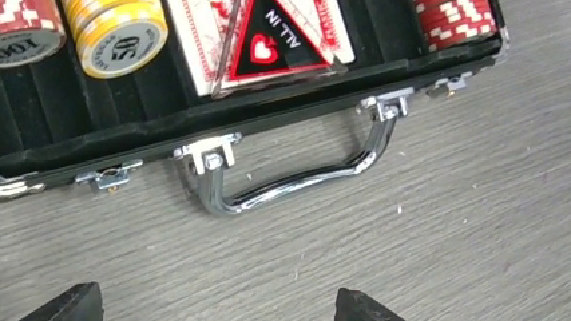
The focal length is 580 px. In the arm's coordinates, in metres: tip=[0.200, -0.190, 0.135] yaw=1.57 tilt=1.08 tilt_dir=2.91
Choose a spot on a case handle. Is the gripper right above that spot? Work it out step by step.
Case handle: at (207, 153)
Going straight down, the gripper lands at: (110, 307)
Offset right in the image ≈ 0.032 m
Offset up in the image ≈ 0.066 m
Image right, in the arm's axes = (cos(yaw), sin(yaw)) = (cos(1.57), sin(1.57)) = (0.001, 1.000)
Image up, in the arm's axes = (-sin(yaw), cos(yaw)) = (-1.000, 0.001)
Move = offset right * image right + offset up * image up = 0.032 * (0.001, 1.000) + 0.066 * (-1.000, 0.001) = (-0.066, 0.032) m
New position = tip + move = (0.200, -0.190) + (-0.066, 0.032) = (0.134, -0.158) m
Distance to move = sqrt((-0.066)^2 + 0.032^2) = 0.073 m
Lined up (within 0.02 m)? 0.073 >= 0.02, so no
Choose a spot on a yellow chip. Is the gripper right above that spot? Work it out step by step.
Yellow chip: at (121, 39)
Going straight down, the gripper lands at: (110, 307)
Offset right in the image ≈ -0.009 m
Offset up in the image ≈ 0.107 m
Image right, in the arm's axes = (cos(yaw), sin(yaw)) = (cos(1.57), sin(1.57)) = (0.001, 1.000)
Image up, in the arm's axes = (-sin(yaw), cos(yaw)) = (-1.000, 0.001)
Move = offset right * image right + offset up * image up = -0.009 * (0.001, 1.000) + 0.107 * (-1.000, 0.001) = (-0.107, -0.009) m
New position = tip + move = (0.200, -0.190) + (-0.107, -0.009) = (0.093, -0.199) m
Distance to move = sqrt((-0.107)^2 + (-0.009)^2) = 0.107 m
Lined up (within 0.02 m)? 0.107 >= 0.02, so no
